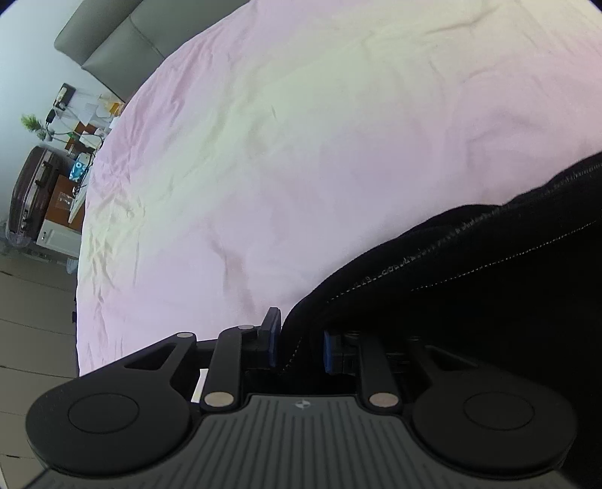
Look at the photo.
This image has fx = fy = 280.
<question>Distance of the spot at (236,209) from the lens? I need it in cm. Leave out the unit.</question>
<answer>29.0</answer>
<question>Distance of the spot at (245,137) from the lens? I need it in cm. Leave out the unit.</question>
<answer>31.5</answer>
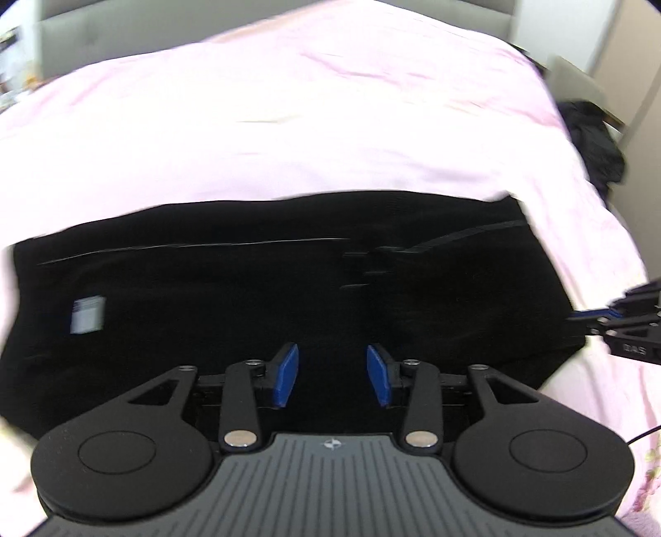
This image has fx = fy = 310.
<question>Distance of the spot at (277,116) from the lens? I need it in cm. Leave out the unit.</question>
<answer>45.9</answer>
<question>Distance of the spot at (433,145) from the lens? I need it in cm. Leave out the unit.</question>
<answer>48.3</answer>
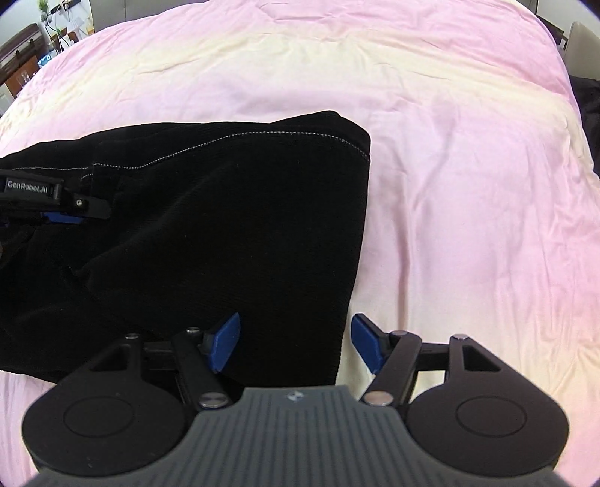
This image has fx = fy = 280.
<question>Distance of the spot at (364,127) from the lens? I need it in cm. Leave out the unit.</question>
<answer>26.6</answer>
<question>Distance of the spot at (314,71) from the lens? I need it in cm. Leave out the unit.</question>
<answer>32.2</answer>
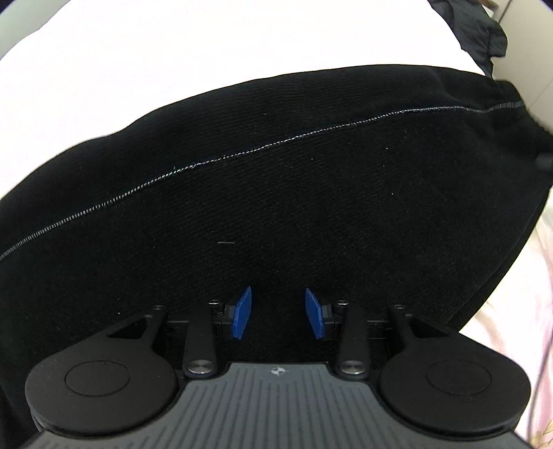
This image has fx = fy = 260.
<question>Distance of the spot at (124,330) from the lens? I need it in cm. Leave out the unit.</question>
<answer>7.5</answer>
<question>Distance of the spot at (129,107) from the lens? I need it in cm. Leave out the unit.</question>
<answer>21.4</answer>
